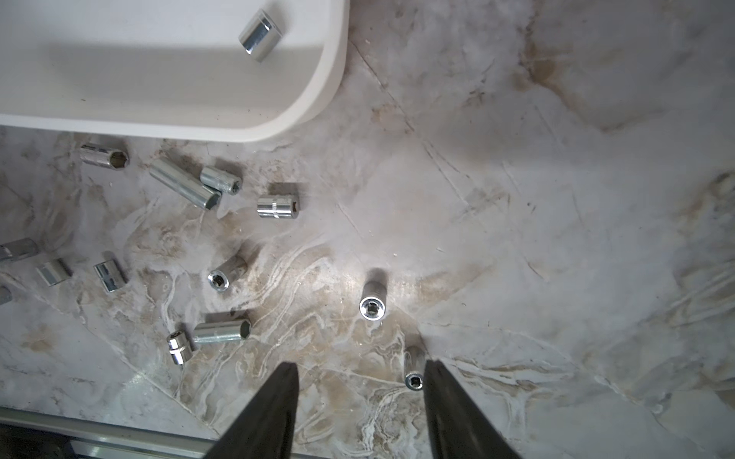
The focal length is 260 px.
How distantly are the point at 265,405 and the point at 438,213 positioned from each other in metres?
0.148

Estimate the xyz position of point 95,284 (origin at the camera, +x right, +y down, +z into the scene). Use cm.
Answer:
(-25.5, 5.0, 24.6)

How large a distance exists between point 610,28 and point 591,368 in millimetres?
214

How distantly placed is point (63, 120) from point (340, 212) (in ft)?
0.498

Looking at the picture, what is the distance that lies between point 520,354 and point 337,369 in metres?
0.153

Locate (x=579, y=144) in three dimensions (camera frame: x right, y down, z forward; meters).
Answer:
(0.134, -0.048, 0.158)

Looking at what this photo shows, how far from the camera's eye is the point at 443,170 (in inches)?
6.82

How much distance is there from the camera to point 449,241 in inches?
7.33

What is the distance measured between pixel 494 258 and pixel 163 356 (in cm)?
32.2

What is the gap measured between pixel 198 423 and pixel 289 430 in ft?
0.929

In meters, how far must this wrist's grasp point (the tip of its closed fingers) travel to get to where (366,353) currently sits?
0.138

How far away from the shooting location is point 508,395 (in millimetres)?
215

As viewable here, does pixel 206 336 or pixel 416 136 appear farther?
pixel 206 336

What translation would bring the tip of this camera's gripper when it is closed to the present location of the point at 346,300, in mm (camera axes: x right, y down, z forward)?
(-14, 5, 117)

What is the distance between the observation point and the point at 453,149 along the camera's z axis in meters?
0.169

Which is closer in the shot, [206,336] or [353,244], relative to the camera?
[353,244]

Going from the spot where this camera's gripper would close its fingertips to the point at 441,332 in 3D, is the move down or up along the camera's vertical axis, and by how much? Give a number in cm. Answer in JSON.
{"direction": "down", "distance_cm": 2.8}

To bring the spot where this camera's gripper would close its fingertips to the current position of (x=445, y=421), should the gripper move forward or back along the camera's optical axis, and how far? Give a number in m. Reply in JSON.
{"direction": "back", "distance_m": 0.020}

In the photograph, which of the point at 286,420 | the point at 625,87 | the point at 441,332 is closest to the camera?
the point at 286,420

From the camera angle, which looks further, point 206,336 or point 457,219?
point 206,336

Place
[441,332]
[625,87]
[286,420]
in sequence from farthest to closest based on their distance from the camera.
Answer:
[441,332]
[625,87]
[286,420]

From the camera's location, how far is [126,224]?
222 mm

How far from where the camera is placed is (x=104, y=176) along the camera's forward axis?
21.2cm

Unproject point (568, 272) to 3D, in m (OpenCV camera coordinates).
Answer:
(0.144, 0.029, 0.180)

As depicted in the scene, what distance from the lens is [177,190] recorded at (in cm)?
19.0

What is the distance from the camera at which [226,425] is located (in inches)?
10.87

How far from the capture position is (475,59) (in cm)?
15.3
